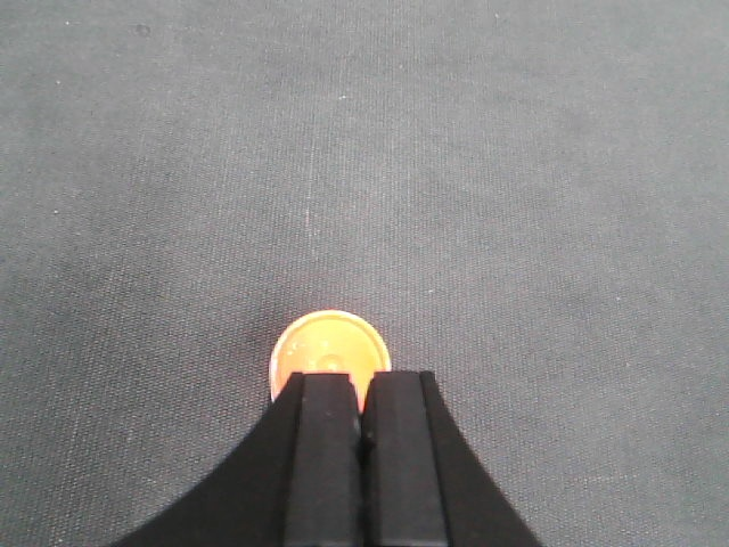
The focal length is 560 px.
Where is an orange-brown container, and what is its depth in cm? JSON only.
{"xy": [332, 348], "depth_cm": 22.1}
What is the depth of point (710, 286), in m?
0.33
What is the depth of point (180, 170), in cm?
31.8
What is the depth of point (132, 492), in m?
0.26
